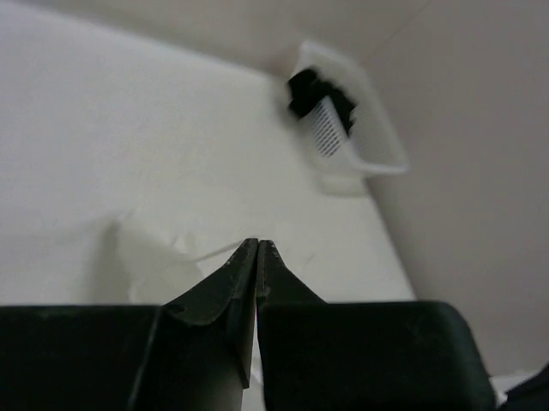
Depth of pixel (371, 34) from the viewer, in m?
0.838 m, roughly.

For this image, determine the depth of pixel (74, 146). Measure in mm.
456 mm or so.

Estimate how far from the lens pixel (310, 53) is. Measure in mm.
811 mm, roughly.

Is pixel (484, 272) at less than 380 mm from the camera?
no

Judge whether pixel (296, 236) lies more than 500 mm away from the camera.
yes

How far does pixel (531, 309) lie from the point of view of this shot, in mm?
It's roughly 669 mm from the lens.

